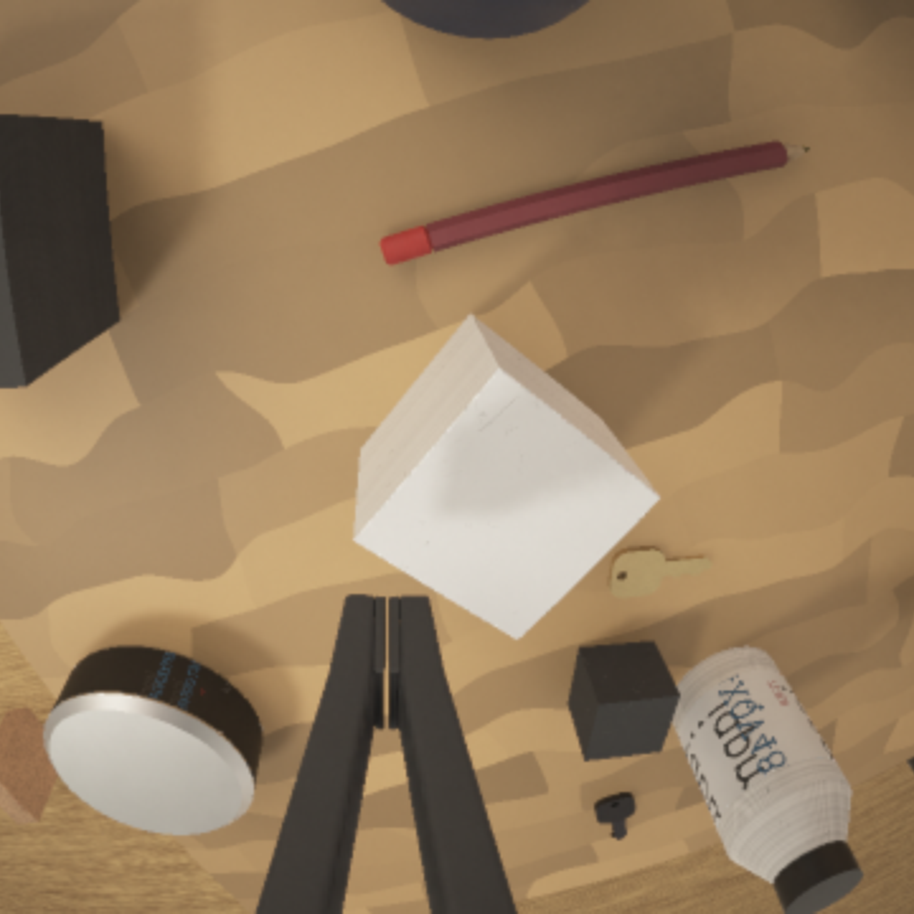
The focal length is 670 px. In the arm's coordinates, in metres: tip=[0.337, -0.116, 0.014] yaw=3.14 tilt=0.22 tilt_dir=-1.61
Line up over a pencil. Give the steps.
Pencil: pixel (585, 199)
Going straight down, the gripper lands at: (386, 538)
Gap right in the picture ≈ 0.053 m
Gap up in the picture ≈ 0.076 m
Picture right, in the arm's axes = (cos(yaw), sin(yaw)) = (cos(3.14), sin(3.14)) = (-1.000, 0.002)
Picture up, in the arm's axes = (-sin(yaw), cos(yaw)) = (-0.002, -1.000)
Move = gap right × picture right + gap up × picture up = 0.053 × (-1.000, 0.002) + 0.076 × (-0.002, -1.000) = (-0.053, -0.076) m
Target = tip + move = (0.337, -0.116) + (-0.053, -0.076) = (0.284, -0.192) m
Length of the move = √((-0.053)² + (-0.076)²) = 0.093 m
Lined up to begin with (within 0.02 m)? 0.093 ≥ 0.02, so no
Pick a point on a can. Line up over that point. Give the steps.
Can: pixel (156, 740)
Going straight down, the gripper lands at: (386, 538)
Gap right in the picture ≈ -0.081 m
Gap up in the picture ≈ -0.097 m
Picture right, in the arm's axes = (cos(yaw), sin(yaw)) = (cos(3.14), sin(3.14)) = (-1.000, 0.002)
Picture up, in the arm's axes = (-sin(yaw), cos(yaw)) = (-0.002, -1.000)
Move = gap right × picture right + gap up × picture up = -0.081 × (-1.000, 0.002) + (-0.097) × (-0.002, -1.000) = (0.081, 0.097) m
Target = tip + move = (0.337, -0.116) + (0.081, 0.097) = (0.418, -0.019) m
Length of the move = √(0.081² + 0.097²) = 0.126 m
Lined up to begin with (within 0.02 m)? 0.126 ≥ 0.02, so no
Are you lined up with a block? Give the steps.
Block: pixel (620, 699)
Going straight down, the gripper lands at: (386, 538)
Gap right in the picture ≈ 0.080 m
Gap up in the picture ≈ -0.082 m
Picture right, in the arm's axes = (cos(yaw), sin(yaw)) = (cos(3.14), sin(3.14)) = (-1.000, 0.002)
Picture up, in the arm's axes = (-sin(yaw), cos(yaw)) = (-0.002, -1.000)
Move = gap right × picture right + gap up × picture up = 0.080 × (-1.000, 0.002) + (-0.082) × (-0.002, -1.000) = (-0.080, 0.082) m
Target = tip + move = (0.337, -0.116) + (-0.080, 0.082) = (0.257, -0.034) m
Length of the move = √((-0.080)² + 0.082²) = 0.115 m
Lined up (within 0.02 m)? 0.115 ≥ 0.02, so no
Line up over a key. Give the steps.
Key: pixel (615, 811)
Going straight down, the gripper lands at: (386, 538)
Gap right in the picture ≈ 0.110 m
Gap up in the picture ≈ -0.191 m
Picture right, in the arm's axes = (cos(yaw), sin(yaw)) = (cos(3.14), sin(3.14)) = (-1.000, 0.002)
Picture up, in the arm's axes = (-sin(yaw), cos(yaw)) = (-0.002, -1.000)
Move = gap right × picture right + gap up × picture up = 0.110 × (-1.000, 0.002) + (-0.191) × (-0.002, -1.000) = (-0.110, 0.191) m
Target = tip + move = (0.337, -0.116) + (-0.110, 0.191) = (0.227, 0.075) m
Length of the move = √((-0.110)² + 0.191²) = 0.220 m
Lined up to begin with (within 0.02 m)? 0.220 ≥ 0.02, so no
